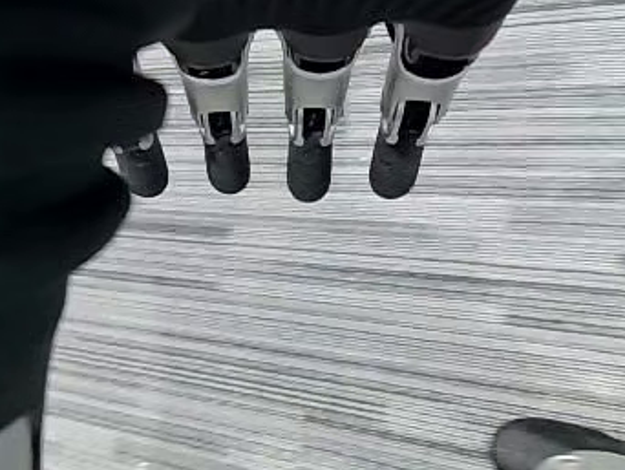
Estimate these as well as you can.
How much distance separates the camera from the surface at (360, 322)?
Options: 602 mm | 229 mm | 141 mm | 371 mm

602 mm

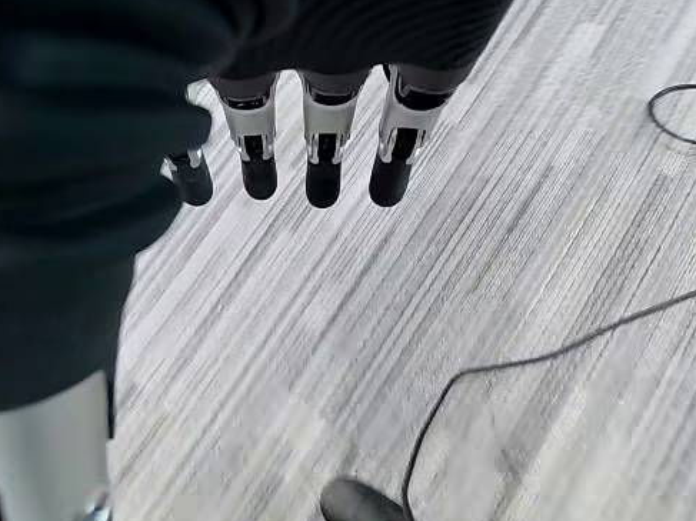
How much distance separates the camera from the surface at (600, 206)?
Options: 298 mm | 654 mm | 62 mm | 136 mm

654 mm

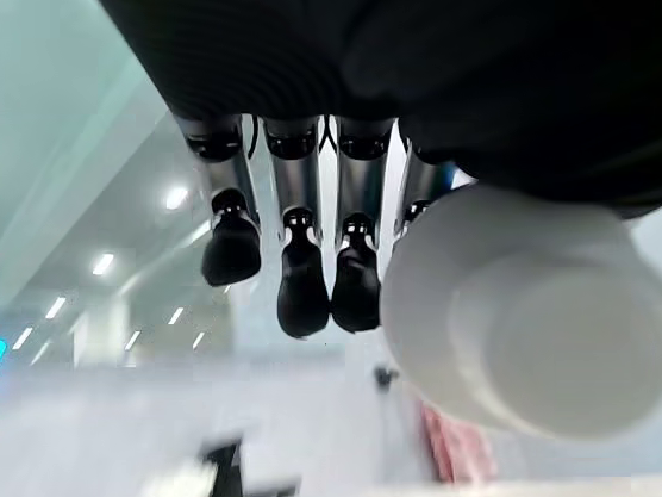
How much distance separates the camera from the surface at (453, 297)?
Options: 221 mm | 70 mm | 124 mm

70 mm

